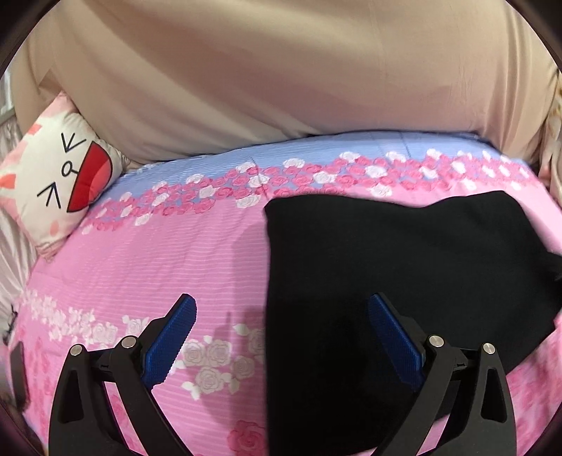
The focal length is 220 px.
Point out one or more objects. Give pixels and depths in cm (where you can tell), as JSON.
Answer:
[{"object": "beige padded headboard", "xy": [281, 70], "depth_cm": 28.0}, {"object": "white cat-face pillow", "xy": [59, 182]}, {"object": "pink floral bedspread", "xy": [158, 253], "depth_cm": 26.8}, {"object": "black pants", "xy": [403, 280]}]

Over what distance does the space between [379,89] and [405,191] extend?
0.617ft

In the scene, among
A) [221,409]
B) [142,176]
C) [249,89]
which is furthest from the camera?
[142,176]

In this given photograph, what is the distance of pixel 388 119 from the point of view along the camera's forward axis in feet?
1.17

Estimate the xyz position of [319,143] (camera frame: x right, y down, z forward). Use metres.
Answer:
(0.079, -0.193, 0.420)

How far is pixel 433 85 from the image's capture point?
0.24m

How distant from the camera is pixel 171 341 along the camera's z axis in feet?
0.27

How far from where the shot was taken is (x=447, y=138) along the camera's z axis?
386 millimetres

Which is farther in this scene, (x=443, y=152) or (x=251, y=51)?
(x=443, y=152)

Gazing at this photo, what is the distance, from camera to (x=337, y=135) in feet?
1.40

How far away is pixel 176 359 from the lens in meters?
0.16

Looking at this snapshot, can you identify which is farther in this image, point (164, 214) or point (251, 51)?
point (164, 214)

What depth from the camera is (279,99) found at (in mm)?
339

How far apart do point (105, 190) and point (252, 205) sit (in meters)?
0.51

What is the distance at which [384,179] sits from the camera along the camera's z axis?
318 millimetres

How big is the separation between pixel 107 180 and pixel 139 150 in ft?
0.43

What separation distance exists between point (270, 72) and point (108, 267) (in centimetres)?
40.9

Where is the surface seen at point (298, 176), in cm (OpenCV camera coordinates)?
(2.8, -9.8, 35.0)
